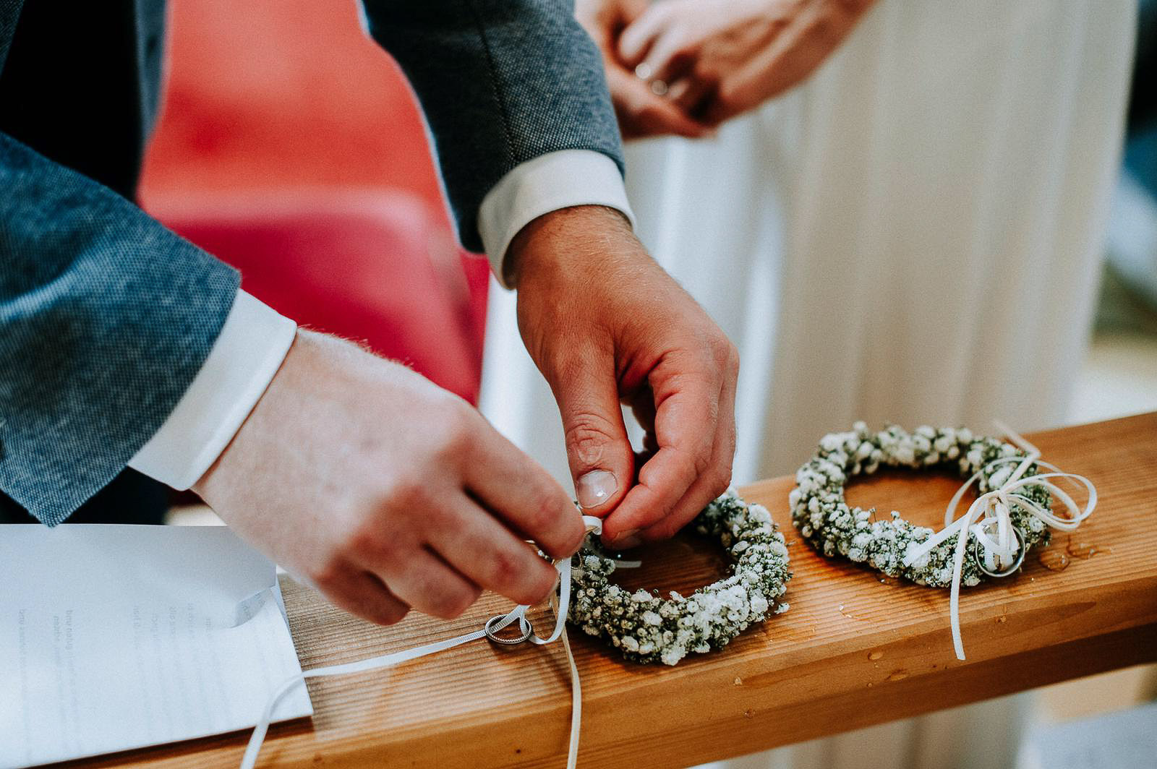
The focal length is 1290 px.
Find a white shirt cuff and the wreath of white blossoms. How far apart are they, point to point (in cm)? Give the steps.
White shirt cuff: pixel (219, 396), depth ~ 47.0 cm
Wreath of white blossoms: pixel (897, 531), depth ~ 56.7 cm
Offset across the image ~ 27.8 cm
Depth offset = 56.7 - 47.0 = 9.7 cm
Distance = sqrt(offset across the image**2 + depth offset**2) = sqrt(27.8**2 + 9.7**2) = 29.4 cm
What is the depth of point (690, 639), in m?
0.51
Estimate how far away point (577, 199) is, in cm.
64.2
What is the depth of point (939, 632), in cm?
53.3
